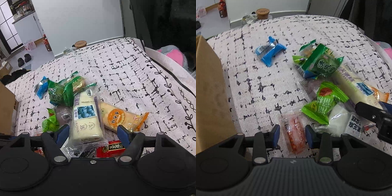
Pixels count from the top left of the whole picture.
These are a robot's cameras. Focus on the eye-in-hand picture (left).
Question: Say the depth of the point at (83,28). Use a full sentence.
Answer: The distance from the camera to the point at (83,28) is 111.8 centimeters.

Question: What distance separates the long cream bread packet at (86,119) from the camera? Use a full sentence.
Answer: The z-distance from the camera to the long cream bread packet at (86,119) is 15.2 centimeters.

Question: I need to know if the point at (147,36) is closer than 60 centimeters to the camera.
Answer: Yes

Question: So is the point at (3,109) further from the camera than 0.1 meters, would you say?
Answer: Yes

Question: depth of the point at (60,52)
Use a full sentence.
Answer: Along the camera's viewing axis, the point at (60,52) is 127.4 centimeters out.

